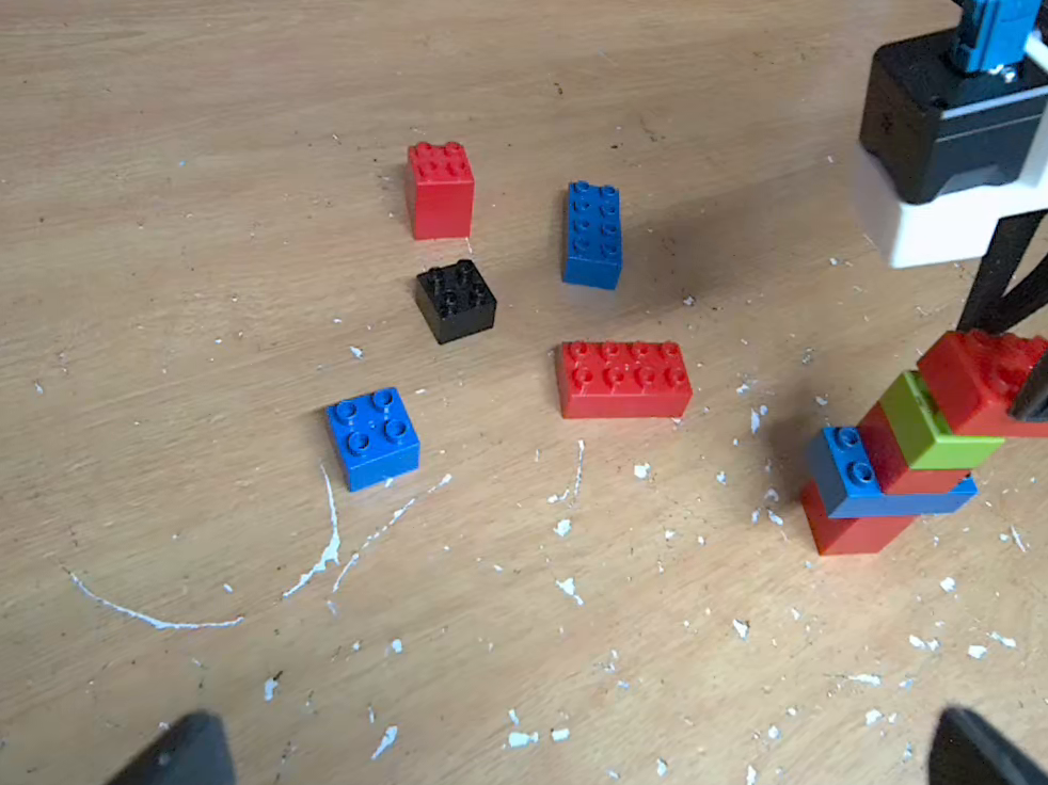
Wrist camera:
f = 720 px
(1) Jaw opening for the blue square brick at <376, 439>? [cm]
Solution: About 3.2 cm, judging by the image.
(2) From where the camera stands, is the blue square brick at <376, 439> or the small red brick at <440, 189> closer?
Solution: That would be the blue square brick.
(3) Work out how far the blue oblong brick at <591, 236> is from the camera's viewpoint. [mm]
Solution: Its depth is about 410 mm.
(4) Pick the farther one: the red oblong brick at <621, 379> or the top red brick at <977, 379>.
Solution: The red oblong brick lies farther out.
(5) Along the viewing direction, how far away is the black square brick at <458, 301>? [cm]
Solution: 36.1 cm or so.
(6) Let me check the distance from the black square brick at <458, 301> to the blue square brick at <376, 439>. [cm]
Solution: About 8.4 cm, straight-line.
